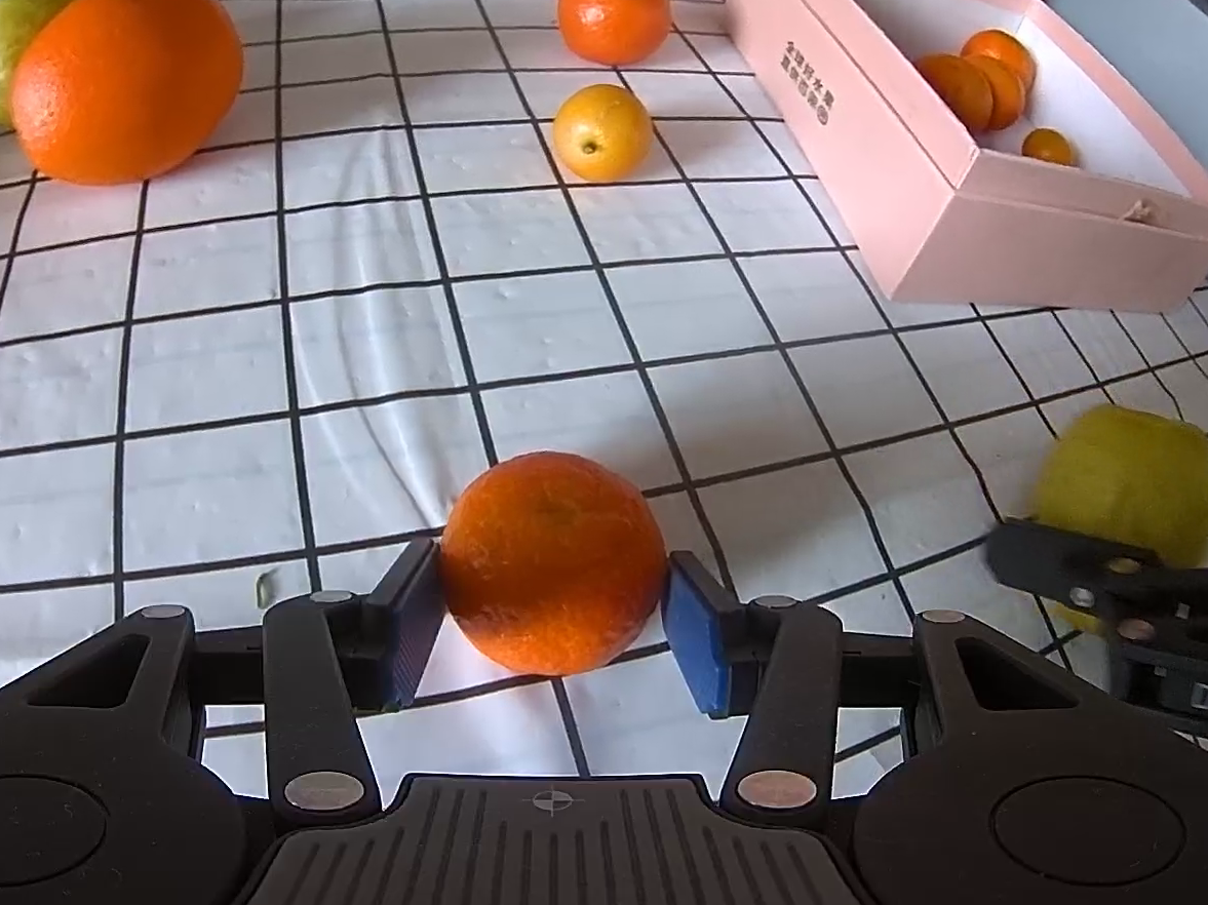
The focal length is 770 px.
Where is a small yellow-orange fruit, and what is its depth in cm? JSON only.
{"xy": [601, 132], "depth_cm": 23.9}
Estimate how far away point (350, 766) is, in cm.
6.5
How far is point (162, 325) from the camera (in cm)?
19.8
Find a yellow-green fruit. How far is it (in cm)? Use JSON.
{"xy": [1133, 486], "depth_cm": 14.4}
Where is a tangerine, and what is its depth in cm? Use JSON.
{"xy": [553, 558], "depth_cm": 12.9}
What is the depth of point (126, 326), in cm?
19.5
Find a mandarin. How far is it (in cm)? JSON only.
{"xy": [612, 14], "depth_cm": 28.6}
